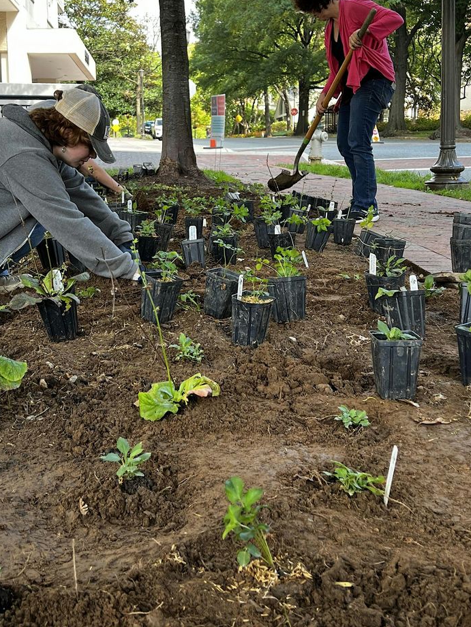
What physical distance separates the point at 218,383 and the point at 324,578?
46.6 inches

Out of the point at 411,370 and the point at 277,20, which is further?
the point at 277,20

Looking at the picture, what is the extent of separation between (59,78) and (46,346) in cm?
4012

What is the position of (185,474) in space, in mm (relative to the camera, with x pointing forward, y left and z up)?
(2142, 151, -471)

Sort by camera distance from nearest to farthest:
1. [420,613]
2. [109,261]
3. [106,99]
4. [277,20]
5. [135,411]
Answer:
[420,613]
[135,411]
[109,261]
[277,20]
[106,99]

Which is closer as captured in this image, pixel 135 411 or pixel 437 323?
pixel 135 411

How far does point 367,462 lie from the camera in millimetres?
2150

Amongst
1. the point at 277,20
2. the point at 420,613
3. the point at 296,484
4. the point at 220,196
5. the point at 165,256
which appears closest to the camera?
the point at 420,613

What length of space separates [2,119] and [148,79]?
6041 centimetres

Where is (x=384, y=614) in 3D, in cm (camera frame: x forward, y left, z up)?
(154, -30, -61)

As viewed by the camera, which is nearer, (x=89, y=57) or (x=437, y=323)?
(x=437, y=323)

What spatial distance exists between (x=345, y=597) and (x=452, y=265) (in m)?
3.17

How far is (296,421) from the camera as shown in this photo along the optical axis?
8.09 feet

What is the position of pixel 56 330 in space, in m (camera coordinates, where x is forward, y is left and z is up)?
(3.35, 0.85, -0.08)

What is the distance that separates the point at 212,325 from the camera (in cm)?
350

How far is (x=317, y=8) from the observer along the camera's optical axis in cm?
519

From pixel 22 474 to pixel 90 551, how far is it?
500 millimetres

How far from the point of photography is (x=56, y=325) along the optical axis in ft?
10.9

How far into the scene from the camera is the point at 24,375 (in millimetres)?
2871

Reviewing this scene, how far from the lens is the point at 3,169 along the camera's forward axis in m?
3.42

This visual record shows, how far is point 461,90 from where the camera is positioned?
135ft

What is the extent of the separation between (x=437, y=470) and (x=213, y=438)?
27.7 inches

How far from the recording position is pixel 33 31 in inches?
1190
